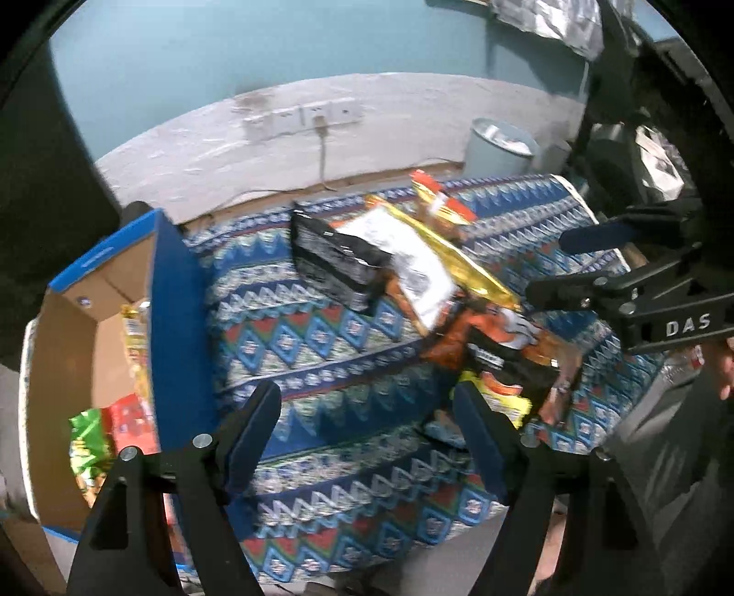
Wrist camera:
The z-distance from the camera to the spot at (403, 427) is 23.7 cm.
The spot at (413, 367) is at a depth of 27.1 cm.
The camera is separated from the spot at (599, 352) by 26.8 cm.
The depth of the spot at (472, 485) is 19.7 cm.
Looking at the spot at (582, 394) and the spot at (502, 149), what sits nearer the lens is the spot at (582, 394).
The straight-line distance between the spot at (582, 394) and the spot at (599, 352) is 7.9 cm.
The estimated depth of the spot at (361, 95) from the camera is 65.4 cm.
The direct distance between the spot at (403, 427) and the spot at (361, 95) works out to 84.8 cm.
